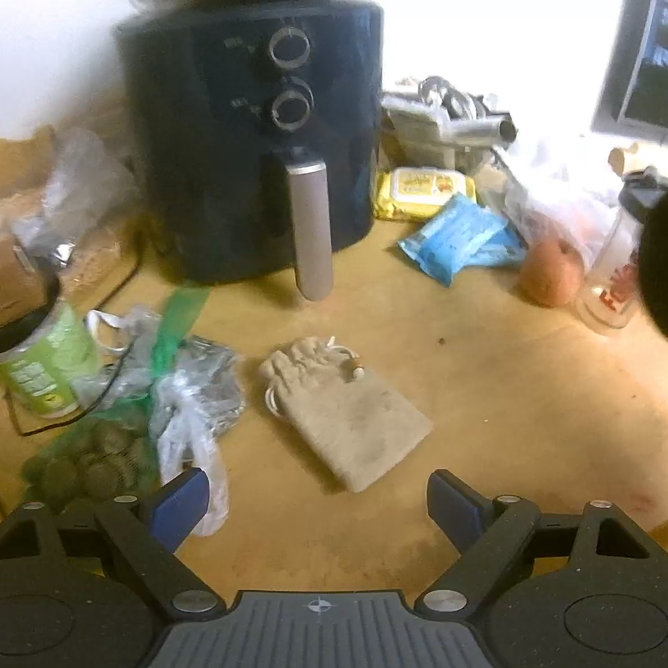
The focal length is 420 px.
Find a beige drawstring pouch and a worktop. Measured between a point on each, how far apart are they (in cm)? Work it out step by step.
Beige drawstring pouch: at (350, 415), depth ≈ 31.7 cm
Worktop: at (521, 398), depth ≈ 34.8 cm
Offset in the image plane ≈ 15.8 cm
Depth offset = 34.8 - 31.7 = 3.1 cm
Straight-line distance = sqrt(offset in the image plane^2 + depth offset^2) = sqrt(15.8^2 + 3.1^2) = 16.1 cm
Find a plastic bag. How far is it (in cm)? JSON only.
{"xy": [191, 431], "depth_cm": 30.1}
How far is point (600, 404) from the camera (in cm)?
34.5
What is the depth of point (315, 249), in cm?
33.6
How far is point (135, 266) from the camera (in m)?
0.44
